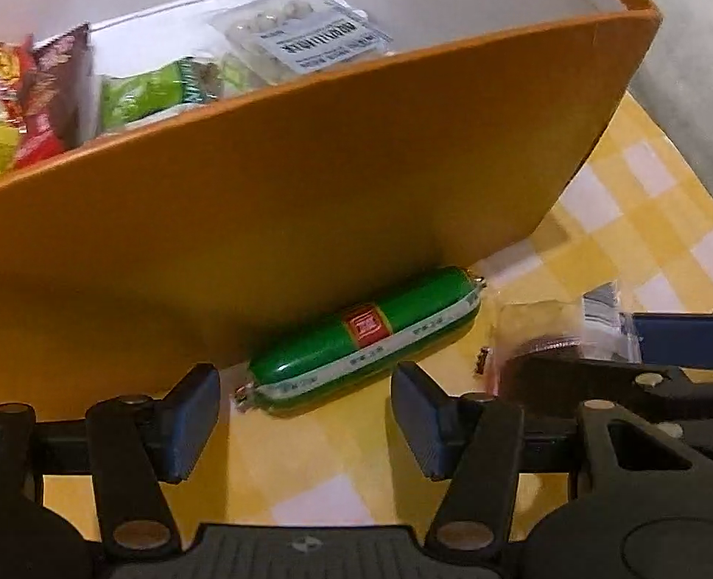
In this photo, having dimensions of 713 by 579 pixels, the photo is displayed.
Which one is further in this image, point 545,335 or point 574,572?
point 545,335

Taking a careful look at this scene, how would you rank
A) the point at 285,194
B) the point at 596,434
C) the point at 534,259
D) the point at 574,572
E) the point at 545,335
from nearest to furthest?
the point at 574,572
the point at 596,434
the point at 285,194
the point at 545,335
the point at 534,259

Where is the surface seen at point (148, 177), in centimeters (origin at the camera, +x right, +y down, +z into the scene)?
(-3.5, -1.9, 8.8)

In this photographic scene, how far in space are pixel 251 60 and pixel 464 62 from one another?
0.15 m

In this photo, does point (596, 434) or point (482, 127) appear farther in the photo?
point (482, 127)

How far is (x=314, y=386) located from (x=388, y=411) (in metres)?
0.03

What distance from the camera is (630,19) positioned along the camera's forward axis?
123 mm

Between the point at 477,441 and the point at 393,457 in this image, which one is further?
the point at 393,457

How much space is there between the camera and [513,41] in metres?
0.11

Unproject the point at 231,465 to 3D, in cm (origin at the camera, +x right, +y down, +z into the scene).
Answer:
(-3.9, 5.7, 16.8)

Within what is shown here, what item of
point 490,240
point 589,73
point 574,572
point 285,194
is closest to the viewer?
point 574,572

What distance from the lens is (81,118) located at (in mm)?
193

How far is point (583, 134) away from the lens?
166 millimetres

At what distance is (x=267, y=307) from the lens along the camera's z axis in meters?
0.15

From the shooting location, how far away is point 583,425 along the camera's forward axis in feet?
0.30

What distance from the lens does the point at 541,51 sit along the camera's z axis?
0.12 meters

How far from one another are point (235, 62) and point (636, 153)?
211mm

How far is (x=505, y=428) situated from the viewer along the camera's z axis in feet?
0.31

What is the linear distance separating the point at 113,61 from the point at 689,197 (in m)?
0.31

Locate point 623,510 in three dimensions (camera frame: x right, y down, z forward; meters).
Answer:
(0.036, 0.030, 0.064)

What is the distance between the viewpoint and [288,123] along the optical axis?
95 mm

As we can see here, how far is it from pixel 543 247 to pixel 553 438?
0.471 ft

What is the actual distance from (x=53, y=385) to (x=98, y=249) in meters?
0.06
